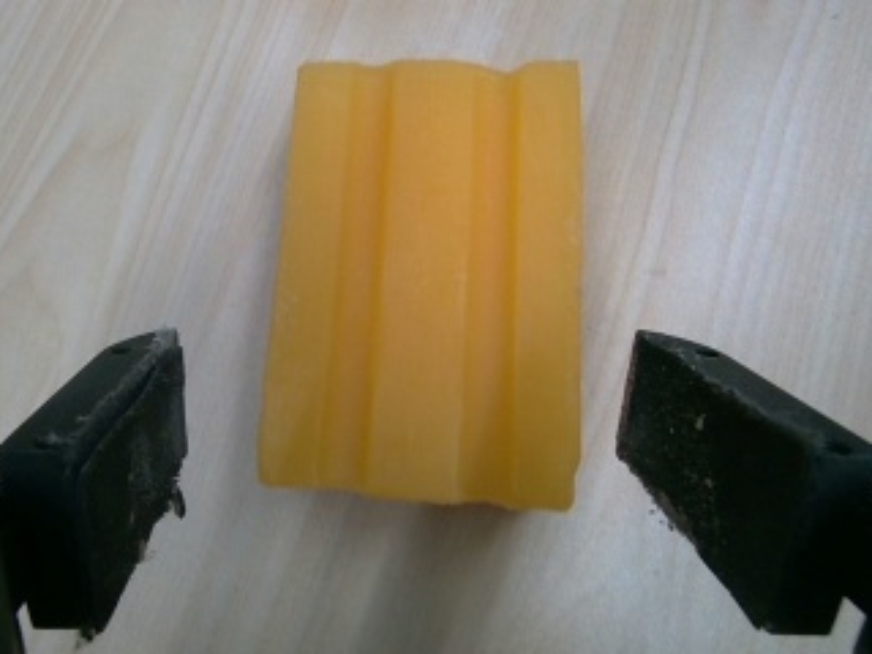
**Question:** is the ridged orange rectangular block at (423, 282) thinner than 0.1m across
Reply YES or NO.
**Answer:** YES.

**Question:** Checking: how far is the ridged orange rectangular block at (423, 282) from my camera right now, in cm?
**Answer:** Approximately 13.2cm.

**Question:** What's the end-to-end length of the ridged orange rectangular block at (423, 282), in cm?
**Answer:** Approximately 10.1cm.

